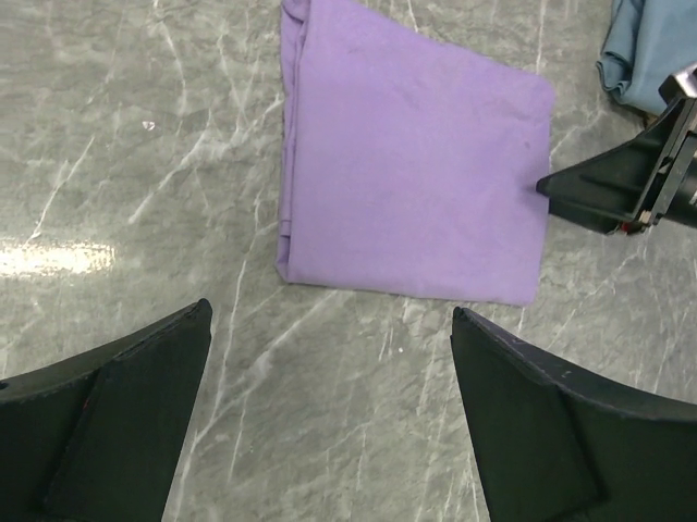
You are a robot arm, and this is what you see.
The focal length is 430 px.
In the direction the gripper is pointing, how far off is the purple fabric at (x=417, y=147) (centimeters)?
22.6 centimeters

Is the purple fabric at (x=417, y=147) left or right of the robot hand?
right

